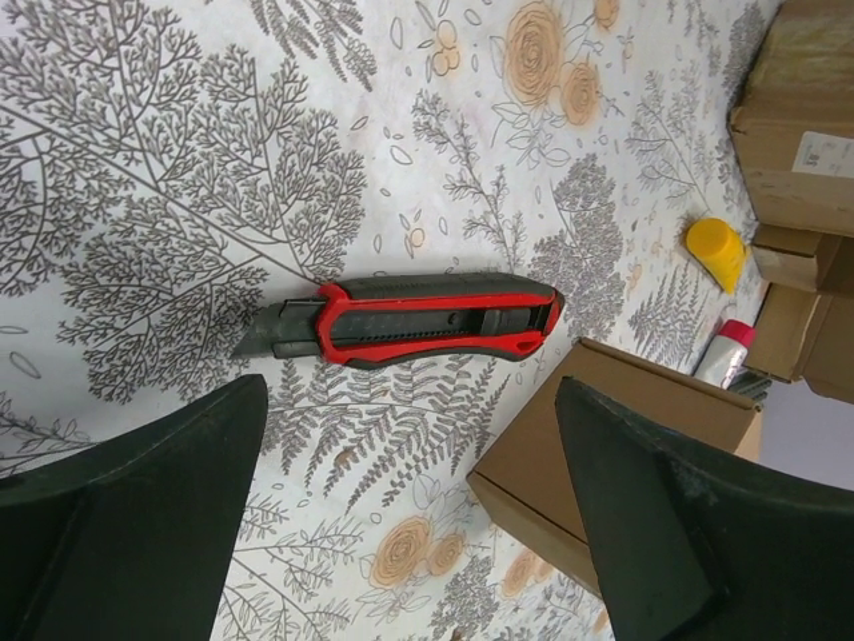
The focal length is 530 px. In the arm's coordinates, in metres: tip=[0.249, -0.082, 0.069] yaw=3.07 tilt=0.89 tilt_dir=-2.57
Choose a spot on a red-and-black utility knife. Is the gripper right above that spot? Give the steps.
Red-and-black utility knife: pixel (366, 323)
Going straight down, the gripper lands at: (338, 350)
Error right in the picture ≈ 0.013 m
Error up in the picture ≈ 0.005 m
Picture right, in the arm's axes = (cos(yaw), sin(yaw)) = (cos(3.07), sin(3.07)) = (-0.997, 0.072)
Picture up, in the arm's axes = (-sin(yaw), cos(yaw)) = (-0.072, -0.997)
Move = error right · picture right + error up · picture up = 0.013 · (-0.997, 0.072) + 0.005 · (-0.072, -0.997) = (-0.013, -0.004) m
New position = tip + move = (0.249, -0.082) + (-0.013, -0.004) = (0.236, -0.086) m
Length of the move = √((-0.013)² + (-0.004)²) = 0.014 m
Lined up (within 0.02 m)? 0.014 < 0.02, so yes
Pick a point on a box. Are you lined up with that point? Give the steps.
Box: pixel (521, 481)
Going straight down, the gripper lands at: (338, 350)
Error right in the picture ≈ 0.099 m
Error up in the picture ≈ -0.103 m
Picture right, in the arm's axes = (cos(yaw), sin(yaw)) = (cos(3.07), sin(3.07)) = (-0.997, 0.072)
Picture up, in the arm's axes = (-sin(yaw), cos(yaw)) = (-0.072, -0.997)
Move = error right · picture right + error up · picture up = 0.099 · (-0.997, 0.072) + (-0.103) · (-0.072, -0.997) = (-0.091, 0.110) m
New position = tip + move = (0.249, -0.082) + (-0.091, 0.110) = (0.158, 0.028) m
Length of the move = √((-0.091)² + 0.110²) = 0.143 m
Lined up (within 0.02 m)? 0.143 ≥ 0.02, so no
